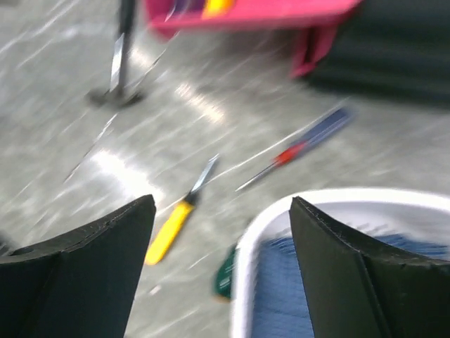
**Question:** In an image editor, if I drag the gripper horizontally until it overlaps the red-blue screwdriver @ x=309, y=141, which direction, right or left, do I drag? Return JSON.
**Answer:** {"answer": "right"}

**Question:** Suppose the red-blue screwdriver @ x=309, y=141 gets nudged to the left in the picture; would it end up more centred? Return JSON.
**Answer:** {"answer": "yes"}

